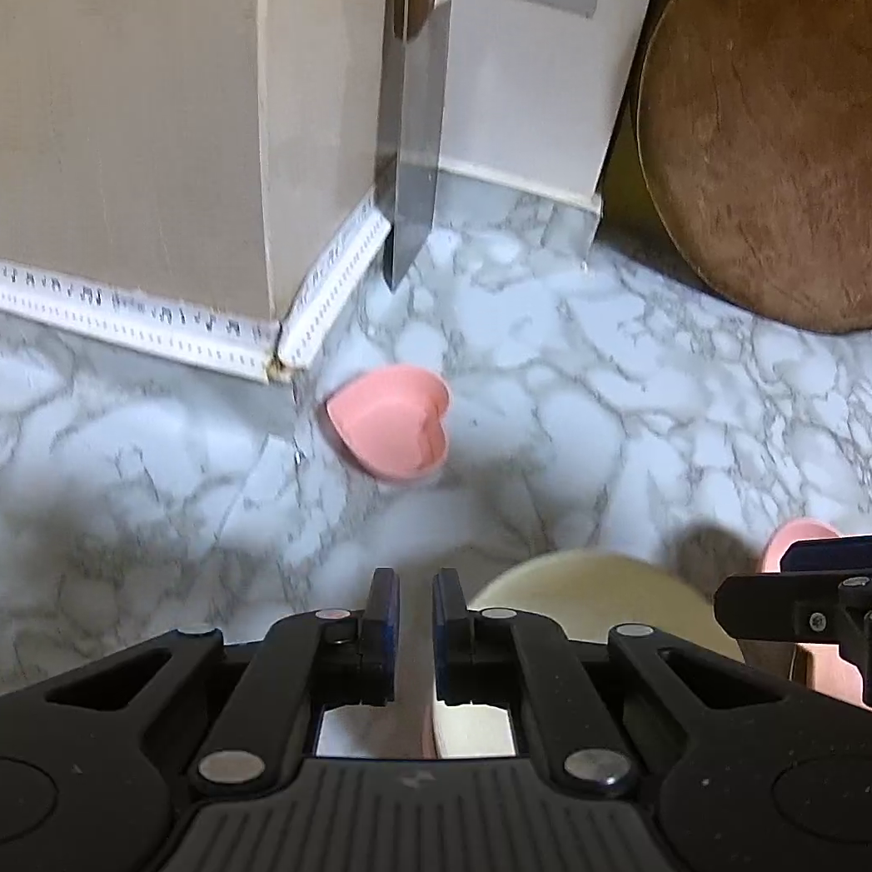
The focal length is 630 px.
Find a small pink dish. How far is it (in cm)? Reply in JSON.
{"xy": [387, 415], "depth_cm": 36.3}
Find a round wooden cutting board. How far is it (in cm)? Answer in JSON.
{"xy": [849, 110], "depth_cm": 31.5}
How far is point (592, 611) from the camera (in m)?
0.211
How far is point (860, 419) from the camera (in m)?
0.426
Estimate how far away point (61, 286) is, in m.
0.324
